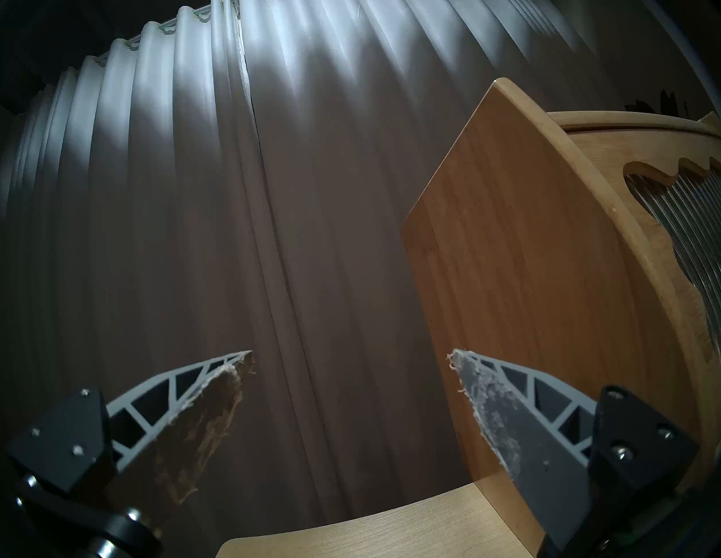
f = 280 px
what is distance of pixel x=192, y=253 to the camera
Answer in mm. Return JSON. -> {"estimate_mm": 936}
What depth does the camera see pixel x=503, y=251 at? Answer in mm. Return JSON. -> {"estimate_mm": 183}
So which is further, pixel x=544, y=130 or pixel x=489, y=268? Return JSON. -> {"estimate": "pixel x=489, y=268"}
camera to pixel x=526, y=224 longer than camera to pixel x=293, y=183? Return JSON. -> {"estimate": false}
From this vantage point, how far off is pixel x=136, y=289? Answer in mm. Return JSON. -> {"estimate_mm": 914}
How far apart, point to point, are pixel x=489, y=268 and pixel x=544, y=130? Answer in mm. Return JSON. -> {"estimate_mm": 106}
